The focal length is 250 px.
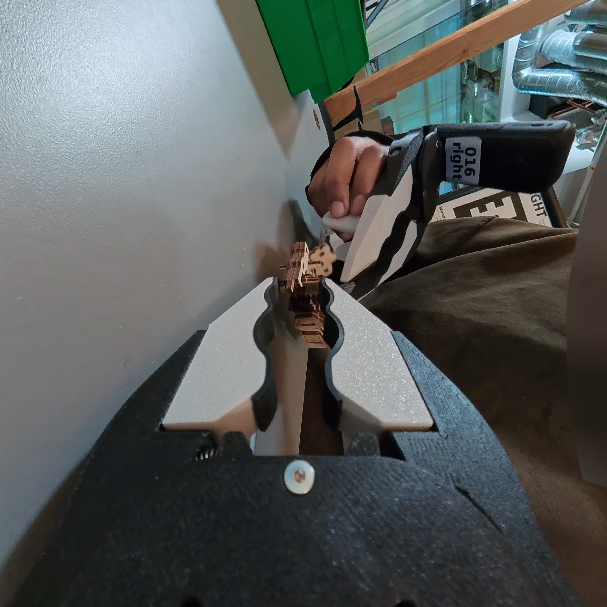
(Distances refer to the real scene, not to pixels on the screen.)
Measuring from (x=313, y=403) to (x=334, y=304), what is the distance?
0.136 metres

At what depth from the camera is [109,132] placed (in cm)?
9.5

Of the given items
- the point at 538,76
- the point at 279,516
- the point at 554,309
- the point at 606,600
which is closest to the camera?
the point at 279,516

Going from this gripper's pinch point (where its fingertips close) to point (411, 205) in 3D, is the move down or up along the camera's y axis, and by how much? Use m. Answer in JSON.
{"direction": "up", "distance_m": 0.071}

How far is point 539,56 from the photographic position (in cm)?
272.3

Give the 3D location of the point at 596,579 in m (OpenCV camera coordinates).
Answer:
(0.172, 0.162, 0.150)

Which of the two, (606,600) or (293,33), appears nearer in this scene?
(606,600)

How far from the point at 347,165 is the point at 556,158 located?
0.460 ft

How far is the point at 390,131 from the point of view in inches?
186.32

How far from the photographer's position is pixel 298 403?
19.1cm

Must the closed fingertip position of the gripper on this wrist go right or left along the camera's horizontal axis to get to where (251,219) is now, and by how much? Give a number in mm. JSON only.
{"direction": "left", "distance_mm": 37}

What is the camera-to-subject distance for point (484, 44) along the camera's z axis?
6.389 ft

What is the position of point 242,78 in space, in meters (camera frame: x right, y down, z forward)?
(-0.051, -0.186, 0.211)

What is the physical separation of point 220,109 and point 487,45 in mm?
2967

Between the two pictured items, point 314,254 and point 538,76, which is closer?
point 314,254

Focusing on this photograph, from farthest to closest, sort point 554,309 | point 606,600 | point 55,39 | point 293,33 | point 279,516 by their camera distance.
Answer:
point 293,33 → point 554,309 → point 606,600 → point 55,39 → point 279,516

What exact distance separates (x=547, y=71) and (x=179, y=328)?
426.0 cm

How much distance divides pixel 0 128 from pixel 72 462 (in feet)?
0.295

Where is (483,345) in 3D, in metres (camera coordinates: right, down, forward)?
(0.175, 0.040, 0.247)

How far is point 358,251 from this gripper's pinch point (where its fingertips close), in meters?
0.043

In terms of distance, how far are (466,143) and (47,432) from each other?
29.1cm

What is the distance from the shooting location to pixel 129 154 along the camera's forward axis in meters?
0.101

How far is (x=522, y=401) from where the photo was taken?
212mm

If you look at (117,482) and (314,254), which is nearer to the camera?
(117,482)

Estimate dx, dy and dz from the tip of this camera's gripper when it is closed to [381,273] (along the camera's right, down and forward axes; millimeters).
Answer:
(57, -7, 36)

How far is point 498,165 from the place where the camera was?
199mm

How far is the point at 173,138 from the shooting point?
12.4 centimetres
